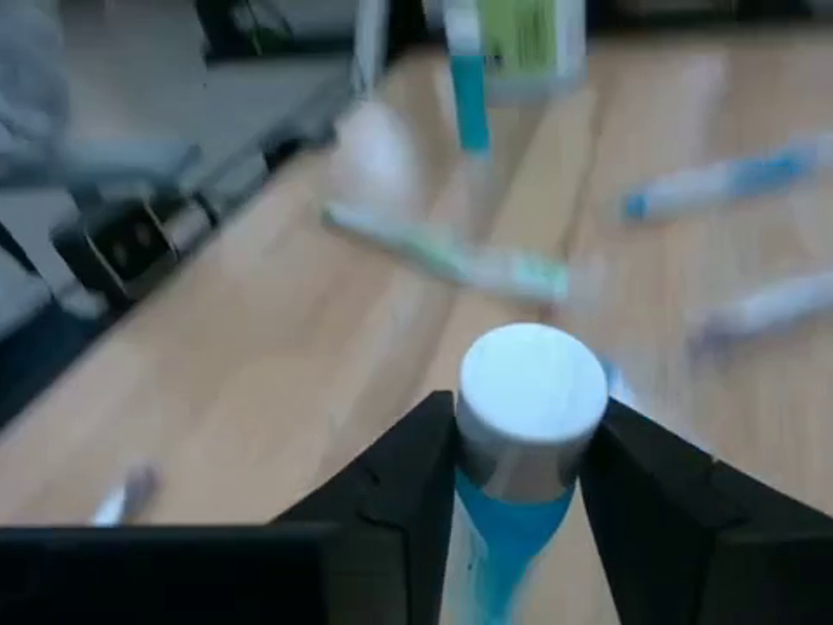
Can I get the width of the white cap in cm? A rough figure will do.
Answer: 2
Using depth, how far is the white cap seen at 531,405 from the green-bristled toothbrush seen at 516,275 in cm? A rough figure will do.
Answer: 19
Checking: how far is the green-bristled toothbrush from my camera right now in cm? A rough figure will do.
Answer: 27
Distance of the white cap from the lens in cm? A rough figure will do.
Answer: 9
